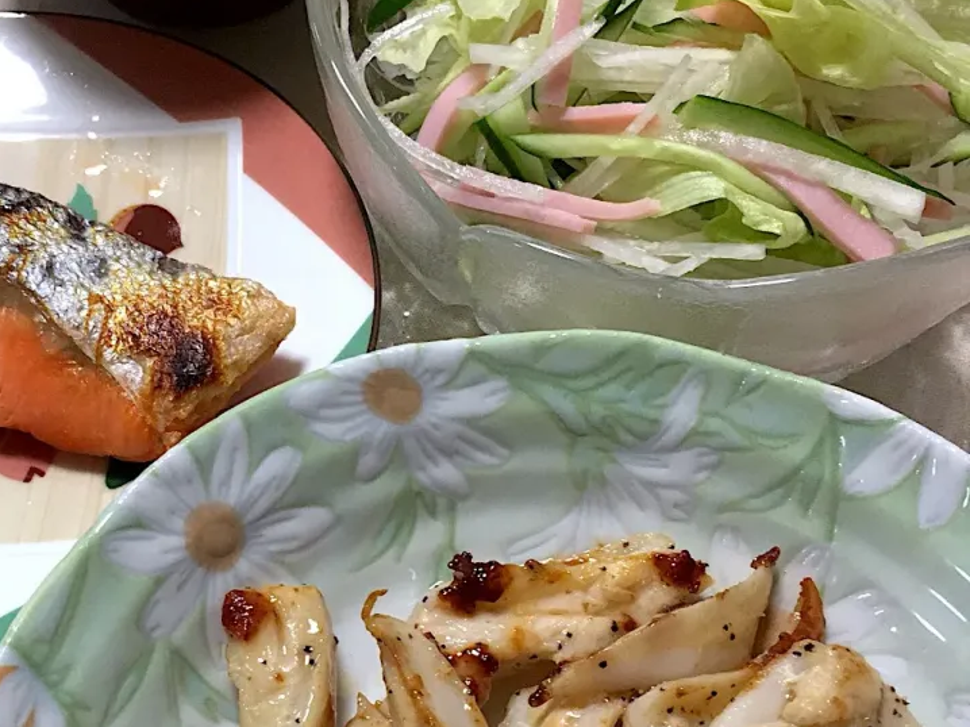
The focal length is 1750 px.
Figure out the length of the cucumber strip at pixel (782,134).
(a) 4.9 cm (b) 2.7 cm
(a) 4.9 cm

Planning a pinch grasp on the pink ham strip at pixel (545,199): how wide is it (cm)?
0.5 cm.

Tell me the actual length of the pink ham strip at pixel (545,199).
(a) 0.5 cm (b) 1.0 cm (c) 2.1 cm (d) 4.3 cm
(d) 4.3 cm

